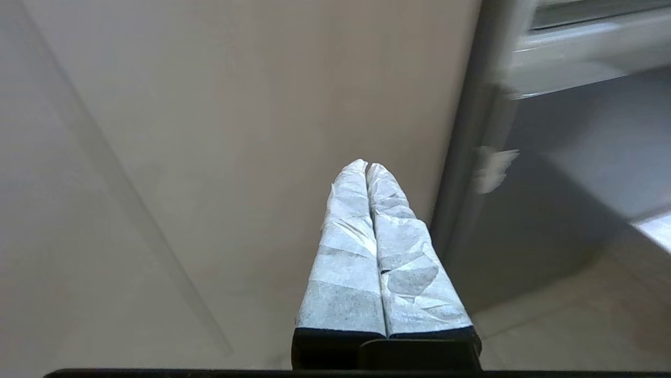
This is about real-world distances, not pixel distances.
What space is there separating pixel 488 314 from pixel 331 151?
0.957 m

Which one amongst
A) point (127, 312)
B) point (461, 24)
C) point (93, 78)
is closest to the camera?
point (93, 78)

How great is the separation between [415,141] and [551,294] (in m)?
0.958

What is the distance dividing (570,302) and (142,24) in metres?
1.413

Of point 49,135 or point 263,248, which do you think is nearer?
point 49,135

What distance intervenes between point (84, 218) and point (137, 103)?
0.194 metres

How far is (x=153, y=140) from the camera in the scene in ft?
1.425

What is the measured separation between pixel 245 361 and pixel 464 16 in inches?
35.23

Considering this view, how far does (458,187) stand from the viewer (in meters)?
0.688

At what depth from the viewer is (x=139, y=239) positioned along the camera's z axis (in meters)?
0.525

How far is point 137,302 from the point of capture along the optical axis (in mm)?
612

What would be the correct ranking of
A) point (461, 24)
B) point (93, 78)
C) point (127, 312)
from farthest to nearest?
1. point (127, 312)
2. point (461, 24)
3. point (93, 78)

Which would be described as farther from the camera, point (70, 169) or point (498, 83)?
point (498, 83)

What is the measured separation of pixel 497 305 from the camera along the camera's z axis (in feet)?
3.906

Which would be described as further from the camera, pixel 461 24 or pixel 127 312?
pixel 127 312

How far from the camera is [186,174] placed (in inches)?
18.95

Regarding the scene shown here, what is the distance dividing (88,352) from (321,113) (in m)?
0.638

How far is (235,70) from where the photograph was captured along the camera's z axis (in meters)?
0.413

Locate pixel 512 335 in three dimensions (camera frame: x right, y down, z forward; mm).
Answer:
(588, 472, 1123)

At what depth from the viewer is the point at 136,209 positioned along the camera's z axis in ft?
1.611

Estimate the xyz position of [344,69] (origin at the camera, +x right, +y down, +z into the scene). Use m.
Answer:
(0.012, -0.166, 0.461)

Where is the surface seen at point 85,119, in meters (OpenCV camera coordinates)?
(-0.286, -0.084, 0.389)

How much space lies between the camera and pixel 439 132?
0.602 meters
